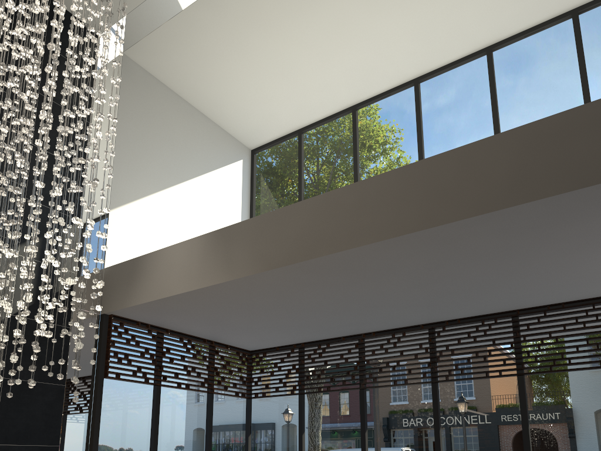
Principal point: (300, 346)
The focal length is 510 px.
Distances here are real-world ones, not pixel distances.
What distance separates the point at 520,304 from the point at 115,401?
414cm

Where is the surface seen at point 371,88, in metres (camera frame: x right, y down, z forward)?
(0.90, -3.28, 6.41)

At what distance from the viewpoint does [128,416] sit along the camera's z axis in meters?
5.29

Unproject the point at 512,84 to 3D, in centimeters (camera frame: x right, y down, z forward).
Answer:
(232, -288, 555)

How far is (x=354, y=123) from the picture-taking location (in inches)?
262

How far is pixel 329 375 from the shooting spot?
622 centimetres

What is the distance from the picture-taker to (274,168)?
738 cm

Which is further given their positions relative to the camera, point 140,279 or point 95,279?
point 140,279

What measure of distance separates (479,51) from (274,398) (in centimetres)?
479

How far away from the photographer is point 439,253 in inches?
143

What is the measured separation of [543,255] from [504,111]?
107 inches

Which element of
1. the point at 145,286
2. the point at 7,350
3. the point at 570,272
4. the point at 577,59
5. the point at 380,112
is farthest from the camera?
the point at 380,112

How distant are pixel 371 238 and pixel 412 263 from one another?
0.52 metres

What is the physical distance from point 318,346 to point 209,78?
3.57 metres

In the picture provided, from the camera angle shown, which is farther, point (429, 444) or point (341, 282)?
point (429, 444)

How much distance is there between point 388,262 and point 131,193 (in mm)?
3359

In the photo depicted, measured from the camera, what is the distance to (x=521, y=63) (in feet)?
18.1

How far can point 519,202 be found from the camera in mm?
2947

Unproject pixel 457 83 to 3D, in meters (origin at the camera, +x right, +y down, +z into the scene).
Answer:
(1.84, -3.09, 5.93)

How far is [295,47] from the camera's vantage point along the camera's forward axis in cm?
578

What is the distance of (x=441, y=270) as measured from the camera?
3974 millimetres

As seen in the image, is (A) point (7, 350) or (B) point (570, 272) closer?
(B) point (570, 272)

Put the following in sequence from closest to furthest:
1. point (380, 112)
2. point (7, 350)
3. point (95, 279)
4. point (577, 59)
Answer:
1. point (95, 279)
2. point (7, 350)
3. point (577, 59)
4. point (380, 112)
